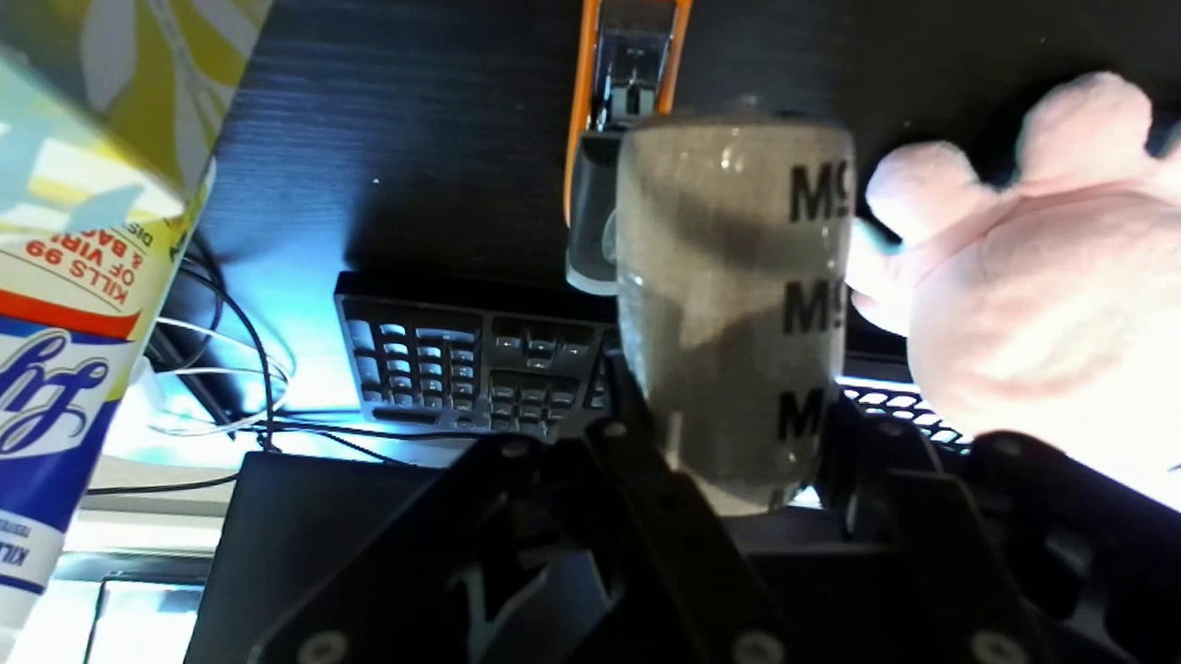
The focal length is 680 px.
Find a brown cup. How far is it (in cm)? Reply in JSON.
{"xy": [729, 276], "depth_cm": 13.0}
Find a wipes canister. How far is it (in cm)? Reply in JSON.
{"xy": [55, 397], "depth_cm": 21.1}
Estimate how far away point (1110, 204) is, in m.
0.25
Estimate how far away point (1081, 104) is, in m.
0.24
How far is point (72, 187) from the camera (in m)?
0.12
